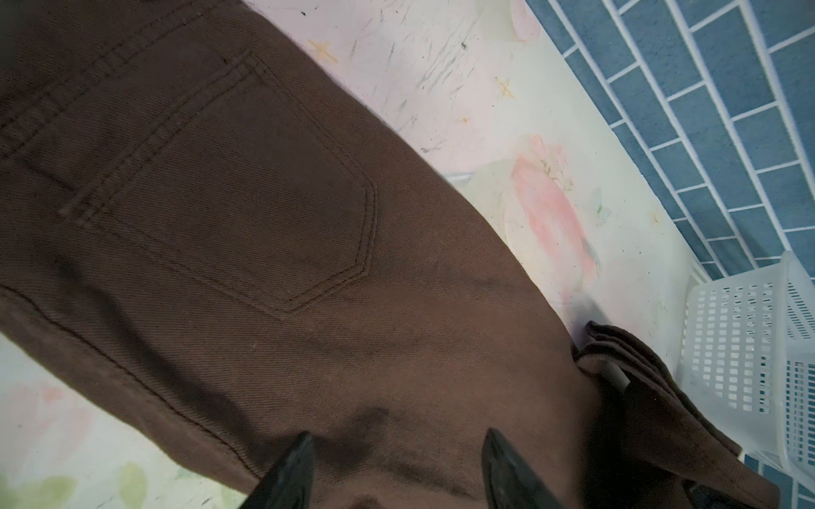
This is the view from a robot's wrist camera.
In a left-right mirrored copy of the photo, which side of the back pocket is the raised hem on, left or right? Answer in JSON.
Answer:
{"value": "left"}
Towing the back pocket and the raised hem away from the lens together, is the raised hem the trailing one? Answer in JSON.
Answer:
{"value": "no"}
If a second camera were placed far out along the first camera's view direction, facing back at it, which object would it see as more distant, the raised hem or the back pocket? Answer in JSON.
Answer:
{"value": "the back pocket"}
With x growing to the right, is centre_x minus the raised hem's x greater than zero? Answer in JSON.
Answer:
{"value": "no"}
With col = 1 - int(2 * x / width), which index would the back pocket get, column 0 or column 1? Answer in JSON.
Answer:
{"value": "column 1"}
